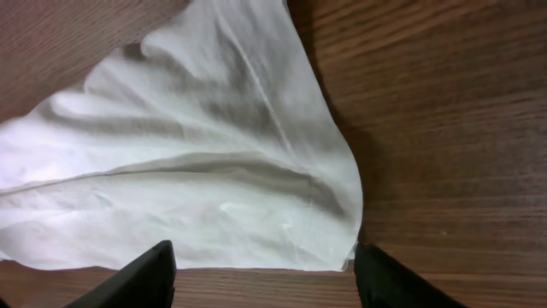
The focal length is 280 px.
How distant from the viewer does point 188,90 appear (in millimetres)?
153

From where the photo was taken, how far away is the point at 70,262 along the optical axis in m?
0.30

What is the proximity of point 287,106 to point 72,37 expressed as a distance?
14.2 cm

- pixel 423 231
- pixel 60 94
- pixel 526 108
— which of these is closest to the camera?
pixel 526 108

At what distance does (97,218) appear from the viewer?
0.24 meters

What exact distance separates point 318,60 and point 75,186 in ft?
0.74

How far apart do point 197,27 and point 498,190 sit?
0.16 m

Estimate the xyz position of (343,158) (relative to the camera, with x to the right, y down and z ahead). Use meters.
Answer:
(0.036, 0.003, 0.137)

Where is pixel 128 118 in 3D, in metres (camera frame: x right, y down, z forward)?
(-0.092, -0.022, 0.178)

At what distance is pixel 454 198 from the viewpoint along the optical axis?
12.6cm

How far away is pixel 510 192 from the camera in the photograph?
0.12m

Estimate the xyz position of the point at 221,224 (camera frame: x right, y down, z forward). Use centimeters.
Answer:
(-3.4, 4.9, 18.9)

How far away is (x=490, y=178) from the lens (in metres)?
0.12

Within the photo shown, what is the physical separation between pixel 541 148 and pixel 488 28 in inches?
2.01

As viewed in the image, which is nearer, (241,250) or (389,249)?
(389,249)

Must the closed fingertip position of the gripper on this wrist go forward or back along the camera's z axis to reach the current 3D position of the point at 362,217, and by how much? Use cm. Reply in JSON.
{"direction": "forward", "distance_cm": 5.3}

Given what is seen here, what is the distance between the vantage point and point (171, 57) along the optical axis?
0.15 metres

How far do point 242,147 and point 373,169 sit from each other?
0.07m

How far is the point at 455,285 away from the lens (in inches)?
5.69

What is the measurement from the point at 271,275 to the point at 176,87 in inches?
5.48

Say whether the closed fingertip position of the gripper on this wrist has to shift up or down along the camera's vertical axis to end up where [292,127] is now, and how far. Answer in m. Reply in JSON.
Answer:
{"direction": "up", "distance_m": 0.048}

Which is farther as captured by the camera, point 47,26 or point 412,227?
point 47,26

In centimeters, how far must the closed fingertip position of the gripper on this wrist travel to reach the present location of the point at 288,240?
8.2

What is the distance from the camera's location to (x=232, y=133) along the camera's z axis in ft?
0.51

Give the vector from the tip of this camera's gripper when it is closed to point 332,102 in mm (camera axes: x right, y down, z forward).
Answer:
(29, -58, 33)

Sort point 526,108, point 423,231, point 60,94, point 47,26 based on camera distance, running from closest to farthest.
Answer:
point 526,108 < point 423,231 < point 47,26 < point 60,94

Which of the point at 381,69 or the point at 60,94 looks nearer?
the point at 381,69
